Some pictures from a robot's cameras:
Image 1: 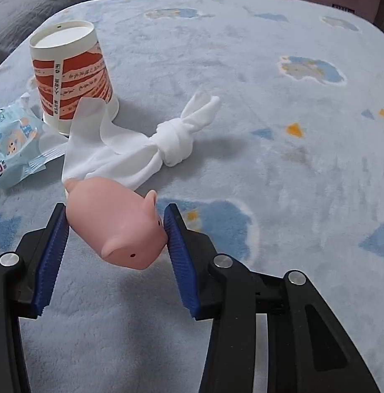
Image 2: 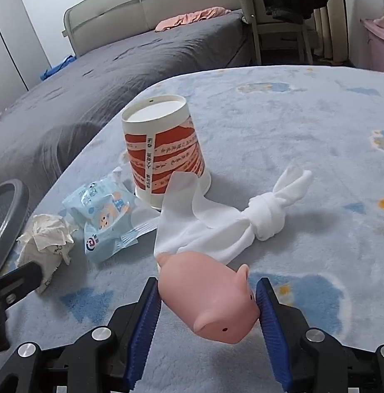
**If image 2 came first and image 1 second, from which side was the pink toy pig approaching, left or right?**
right

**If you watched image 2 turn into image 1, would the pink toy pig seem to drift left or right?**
left

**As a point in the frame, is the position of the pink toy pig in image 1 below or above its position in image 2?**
above

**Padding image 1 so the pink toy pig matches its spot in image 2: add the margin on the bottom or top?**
top

